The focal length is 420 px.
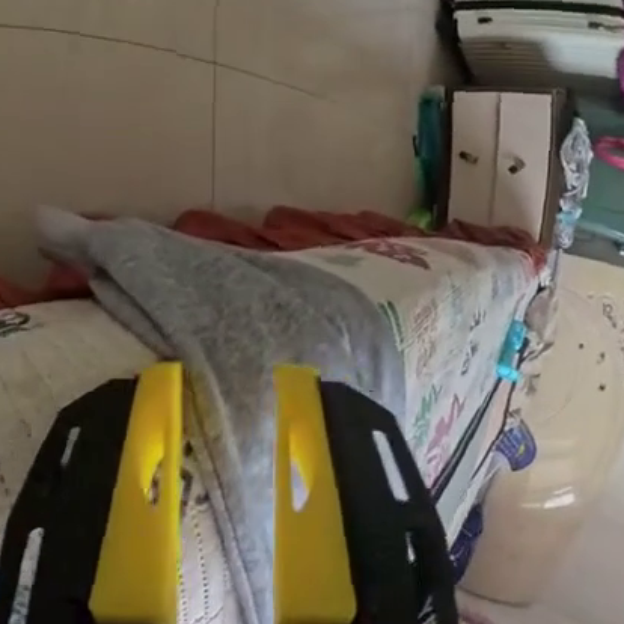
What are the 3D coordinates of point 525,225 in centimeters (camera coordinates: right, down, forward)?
(94.7, -39.1, 176.9)

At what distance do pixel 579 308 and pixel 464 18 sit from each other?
1.62 metres

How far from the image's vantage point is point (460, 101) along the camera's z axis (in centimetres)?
184.1

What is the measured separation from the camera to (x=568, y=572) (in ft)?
8.35

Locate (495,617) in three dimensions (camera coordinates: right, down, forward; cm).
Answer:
(138.7, 203.8, 236.3)

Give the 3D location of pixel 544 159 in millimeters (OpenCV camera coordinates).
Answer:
(1023, -668, 1672)

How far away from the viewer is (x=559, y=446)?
2437mm

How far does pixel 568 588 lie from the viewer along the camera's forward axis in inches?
99.91

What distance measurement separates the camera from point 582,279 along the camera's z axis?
2160 millimetres

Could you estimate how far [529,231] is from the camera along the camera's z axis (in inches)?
69.47

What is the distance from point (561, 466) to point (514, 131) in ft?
6.70

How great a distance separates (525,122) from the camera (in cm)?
168.7

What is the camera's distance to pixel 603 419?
228.7 centimetres

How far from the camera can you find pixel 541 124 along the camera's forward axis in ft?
5.41
